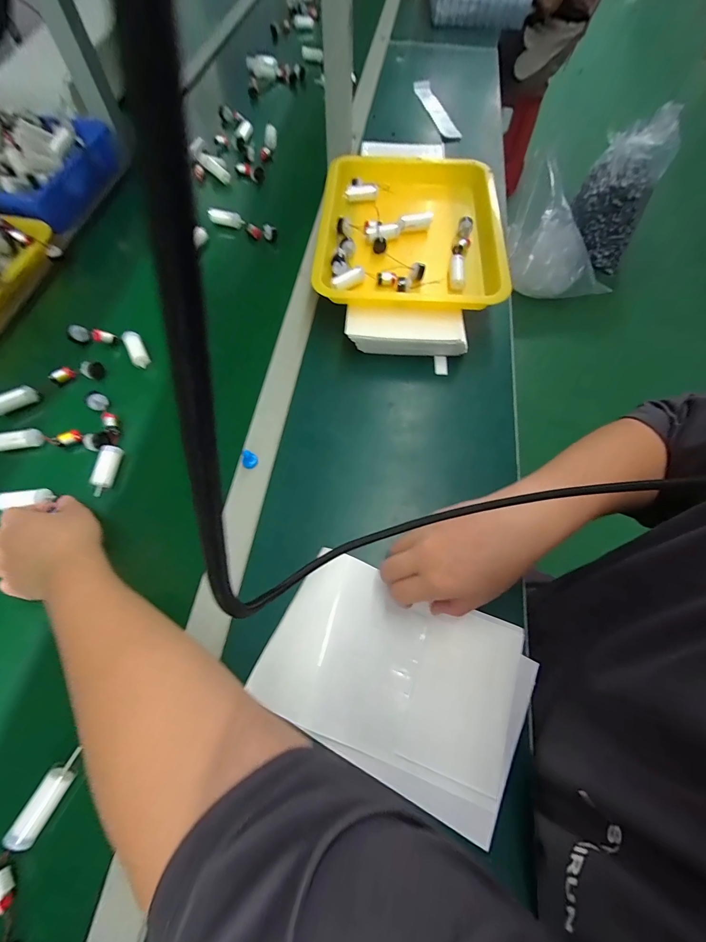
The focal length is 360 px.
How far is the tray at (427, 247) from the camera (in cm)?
53.7
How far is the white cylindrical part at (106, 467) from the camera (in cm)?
42.4
